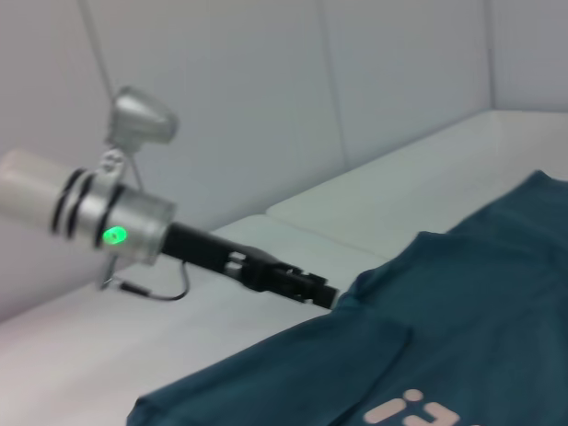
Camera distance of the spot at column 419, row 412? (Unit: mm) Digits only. 432
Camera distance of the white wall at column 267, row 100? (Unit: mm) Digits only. 937
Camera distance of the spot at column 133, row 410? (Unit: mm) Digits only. 514
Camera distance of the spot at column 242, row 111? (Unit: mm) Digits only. 920
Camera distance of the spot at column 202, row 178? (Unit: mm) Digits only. 914
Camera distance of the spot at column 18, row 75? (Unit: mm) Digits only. 738
